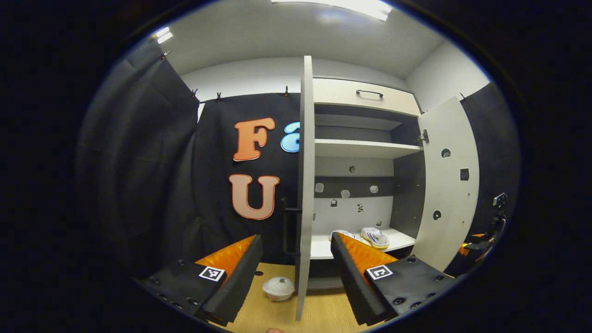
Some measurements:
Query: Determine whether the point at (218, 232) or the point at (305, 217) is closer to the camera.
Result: The point at (305, 217).
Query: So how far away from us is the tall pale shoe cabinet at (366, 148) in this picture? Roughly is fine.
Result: Around 525 millimetres.
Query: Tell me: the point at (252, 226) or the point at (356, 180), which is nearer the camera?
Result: The point at (356, 180).
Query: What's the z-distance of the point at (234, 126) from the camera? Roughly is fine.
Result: Around 911 millimetres.
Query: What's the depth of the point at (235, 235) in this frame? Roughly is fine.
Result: Around 826 millimetres.
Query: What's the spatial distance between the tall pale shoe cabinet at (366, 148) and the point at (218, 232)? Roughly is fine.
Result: Around 1011 millimetres.
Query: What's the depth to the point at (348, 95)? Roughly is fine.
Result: Around 496 millimetres.
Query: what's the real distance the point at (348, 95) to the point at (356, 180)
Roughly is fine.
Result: Around 466 millimetres.
